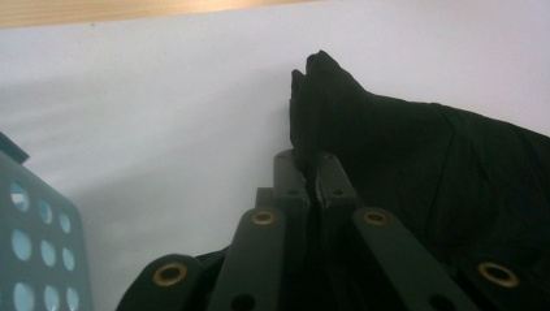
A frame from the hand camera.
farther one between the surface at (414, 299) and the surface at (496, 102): surface at (496, 102)
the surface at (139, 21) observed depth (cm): 19.7
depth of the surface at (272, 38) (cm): 21.6
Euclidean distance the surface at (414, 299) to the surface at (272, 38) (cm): 20.5
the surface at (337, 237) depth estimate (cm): 7.8
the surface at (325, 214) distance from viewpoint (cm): 7.8
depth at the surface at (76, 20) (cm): 18.7
